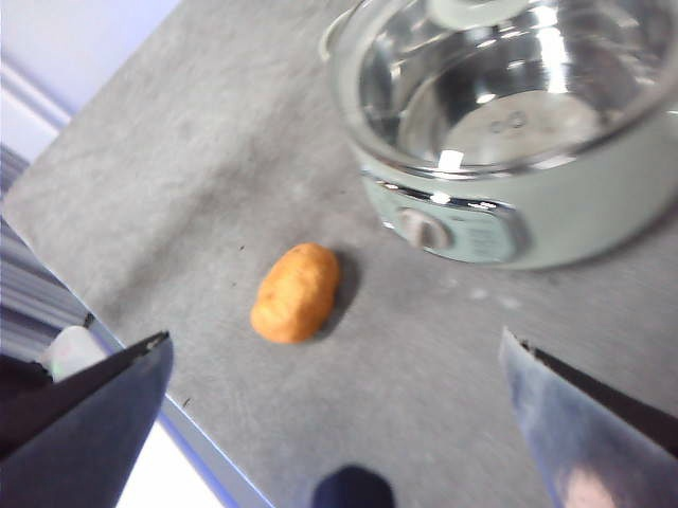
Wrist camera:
Query: Measuring in pixels up from the bottom edge of the photo, is the orange-brown potato at a lesser height than the lid?
Options: yes | no
Result: yes
Query: If the lid is pushed straight away from the orange-brown potato, which way does the lid slide in the image, right or left?
Options: right | left
Result: right
Query: Working rightmost-first in the camera view, which should be grasped before the other, the orange-brown potato or the lid?
Options: the lid | the orange-brown potato
Result: the lid
Query: Which direction, right or left, in the camera's frame, would you tell someone to slide the gripper so it sits level with the knob side to side?
Options: left | right
Result: right
